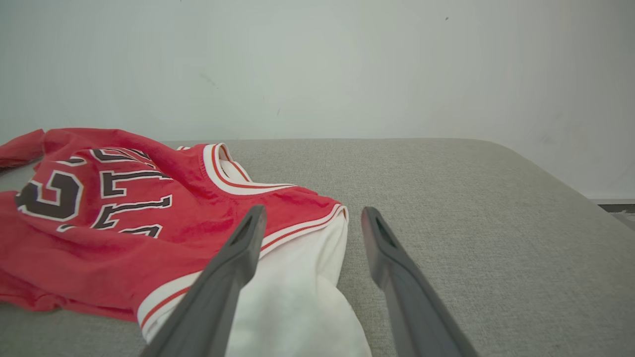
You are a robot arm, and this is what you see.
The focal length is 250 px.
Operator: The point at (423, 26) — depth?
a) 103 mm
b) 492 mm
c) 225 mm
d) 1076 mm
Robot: b) 492 mm
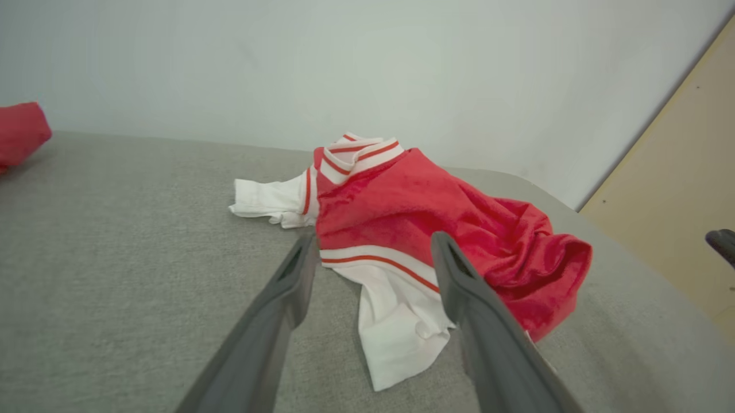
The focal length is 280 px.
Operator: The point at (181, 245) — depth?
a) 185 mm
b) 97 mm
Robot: a) 185 mm
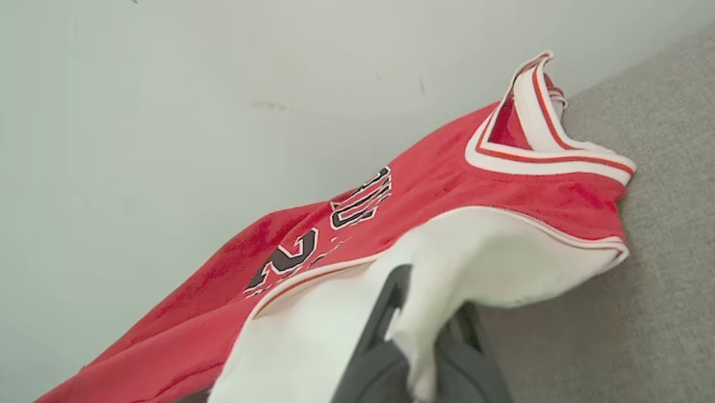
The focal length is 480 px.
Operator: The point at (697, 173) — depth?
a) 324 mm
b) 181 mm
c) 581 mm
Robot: b) 181 mm
